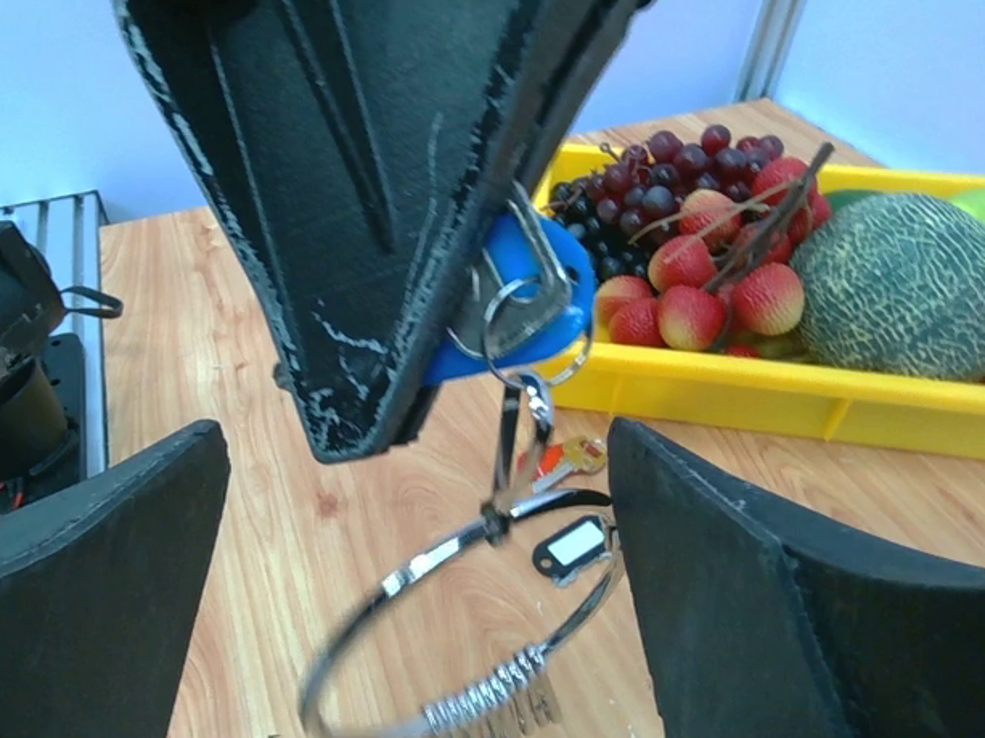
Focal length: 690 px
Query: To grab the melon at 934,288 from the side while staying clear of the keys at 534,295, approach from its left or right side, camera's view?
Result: Right.
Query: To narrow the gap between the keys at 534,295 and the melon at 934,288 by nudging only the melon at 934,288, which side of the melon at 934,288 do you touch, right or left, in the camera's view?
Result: Right.
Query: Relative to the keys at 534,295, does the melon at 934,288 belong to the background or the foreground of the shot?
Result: The background.
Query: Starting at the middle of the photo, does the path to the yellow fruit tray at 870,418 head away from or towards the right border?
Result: Towards.
